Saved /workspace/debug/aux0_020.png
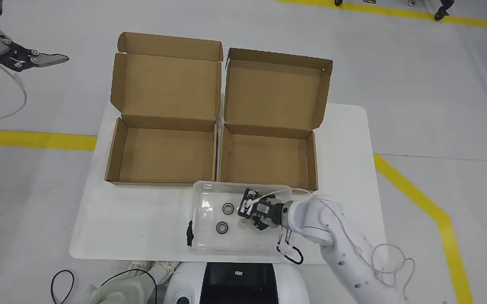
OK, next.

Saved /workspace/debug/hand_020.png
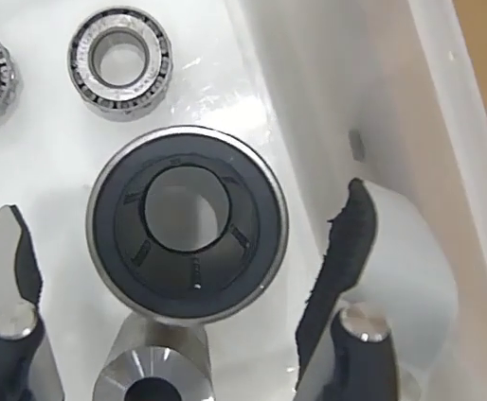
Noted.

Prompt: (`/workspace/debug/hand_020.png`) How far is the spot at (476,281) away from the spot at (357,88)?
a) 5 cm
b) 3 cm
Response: a

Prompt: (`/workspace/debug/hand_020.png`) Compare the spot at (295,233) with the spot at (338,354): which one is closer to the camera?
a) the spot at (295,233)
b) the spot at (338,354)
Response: b

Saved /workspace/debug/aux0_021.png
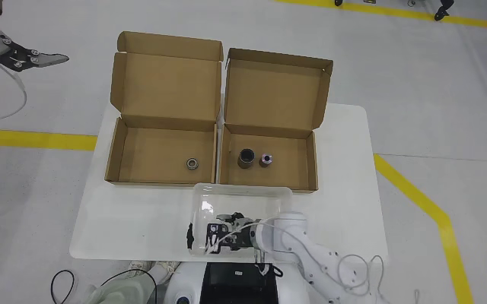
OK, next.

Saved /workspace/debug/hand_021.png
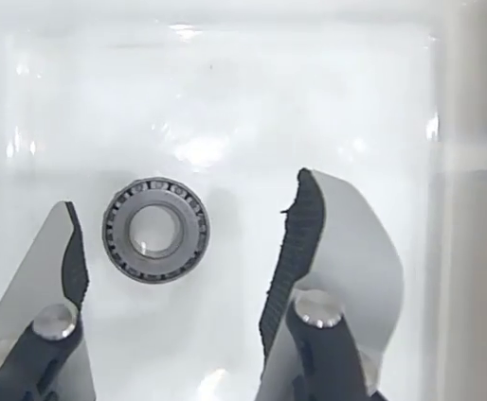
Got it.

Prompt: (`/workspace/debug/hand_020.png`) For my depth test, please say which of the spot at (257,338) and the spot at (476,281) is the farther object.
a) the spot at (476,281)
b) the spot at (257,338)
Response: b

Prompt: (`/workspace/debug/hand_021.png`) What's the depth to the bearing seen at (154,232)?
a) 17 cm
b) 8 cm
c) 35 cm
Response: a

